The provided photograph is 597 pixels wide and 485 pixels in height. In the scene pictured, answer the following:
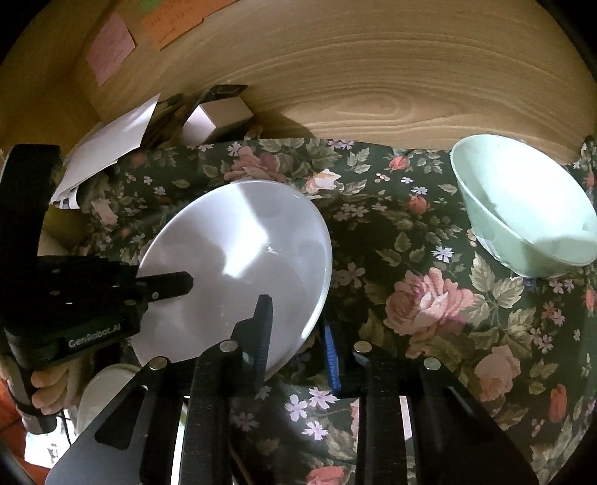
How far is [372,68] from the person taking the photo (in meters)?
0.156

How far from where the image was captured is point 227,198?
0.170m

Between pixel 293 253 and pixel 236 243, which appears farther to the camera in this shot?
pixel 236 243

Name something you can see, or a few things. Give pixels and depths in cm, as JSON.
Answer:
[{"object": "floral cloth", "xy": [410, 261], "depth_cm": 14.2}]

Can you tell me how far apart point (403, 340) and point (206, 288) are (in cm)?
14.8

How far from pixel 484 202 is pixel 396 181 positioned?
0.087 m

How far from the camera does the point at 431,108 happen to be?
163 millimetres

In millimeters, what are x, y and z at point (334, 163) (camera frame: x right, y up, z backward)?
(44, 87, -228)

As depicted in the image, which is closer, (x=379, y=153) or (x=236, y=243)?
(x=236, y=243)

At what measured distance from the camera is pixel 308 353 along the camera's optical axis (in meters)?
0.128

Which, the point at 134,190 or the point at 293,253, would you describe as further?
the point at 134,190

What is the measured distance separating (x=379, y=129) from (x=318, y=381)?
0.768 feet

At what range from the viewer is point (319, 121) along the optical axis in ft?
0.748

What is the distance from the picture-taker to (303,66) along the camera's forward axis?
0.176m

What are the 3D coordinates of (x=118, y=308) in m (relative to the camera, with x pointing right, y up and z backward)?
(-0.091, -0.032, -0.093)

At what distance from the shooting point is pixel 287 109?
22.7 centimetres

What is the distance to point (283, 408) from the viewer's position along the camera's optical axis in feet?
0.358

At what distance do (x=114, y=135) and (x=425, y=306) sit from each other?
34.5cm
